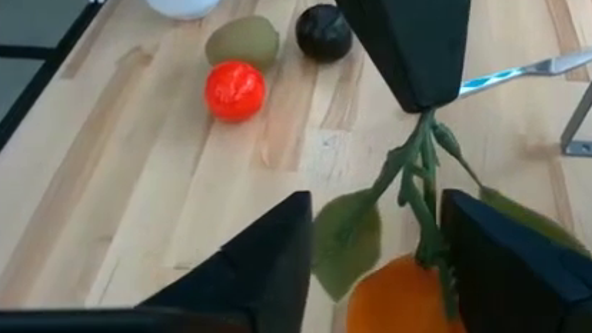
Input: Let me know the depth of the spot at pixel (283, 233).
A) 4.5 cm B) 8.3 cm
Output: B)
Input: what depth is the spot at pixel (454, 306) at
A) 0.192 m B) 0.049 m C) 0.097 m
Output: C)
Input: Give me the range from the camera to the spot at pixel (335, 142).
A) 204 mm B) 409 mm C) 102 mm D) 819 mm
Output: B)
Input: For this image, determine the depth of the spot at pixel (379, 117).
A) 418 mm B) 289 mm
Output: A)
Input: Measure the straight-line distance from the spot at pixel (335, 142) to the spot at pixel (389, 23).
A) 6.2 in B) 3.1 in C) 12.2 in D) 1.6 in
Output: C)
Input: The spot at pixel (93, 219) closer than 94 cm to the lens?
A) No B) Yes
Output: B)
